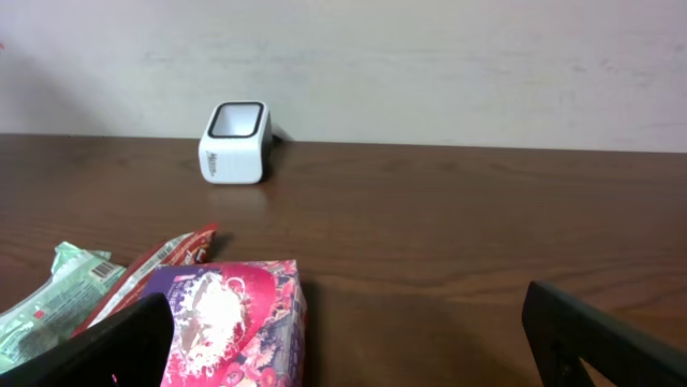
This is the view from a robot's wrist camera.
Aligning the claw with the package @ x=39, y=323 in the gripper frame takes 8.8 in to the left and 4.8 in down.
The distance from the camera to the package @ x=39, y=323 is 10.0 in.
